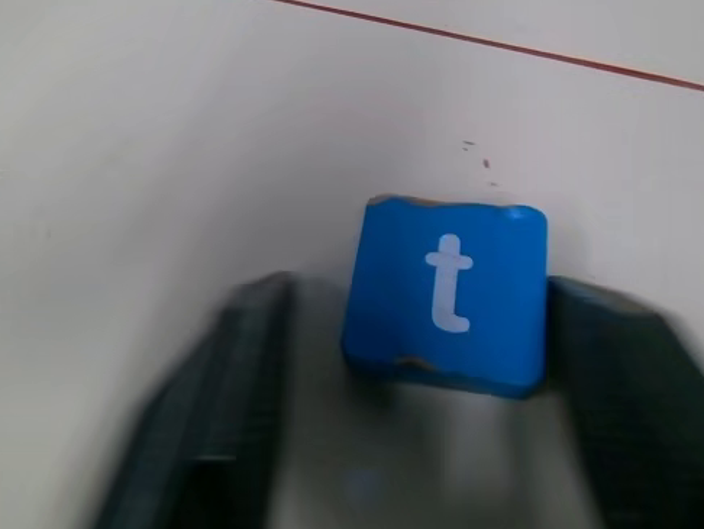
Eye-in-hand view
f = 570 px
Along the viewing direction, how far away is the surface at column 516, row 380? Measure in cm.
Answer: Around 9.0 cm.
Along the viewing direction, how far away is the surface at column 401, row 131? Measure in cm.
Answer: Around 12.7 cm.
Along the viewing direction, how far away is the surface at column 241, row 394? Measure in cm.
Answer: Around 6.8 cm.
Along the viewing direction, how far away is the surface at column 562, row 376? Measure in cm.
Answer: Around 9.3 cm.
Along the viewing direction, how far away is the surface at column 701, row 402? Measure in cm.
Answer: Around 6.9 cm.
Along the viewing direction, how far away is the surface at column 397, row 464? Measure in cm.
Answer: Around 9.2 cm.
